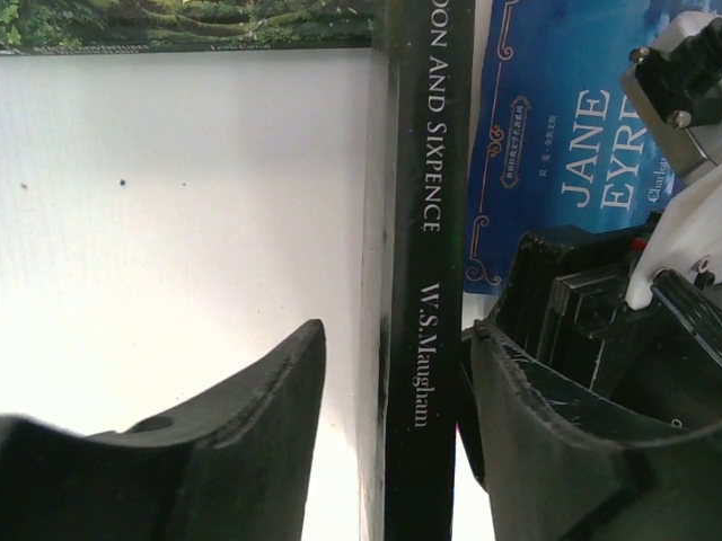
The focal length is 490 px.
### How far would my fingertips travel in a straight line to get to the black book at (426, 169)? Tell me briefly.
2.5 in from the fingertips.

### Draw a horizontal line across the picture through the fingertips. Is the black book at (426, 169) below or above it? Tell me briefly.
The black book at (426, 169) appears above the fingertips in the picture.

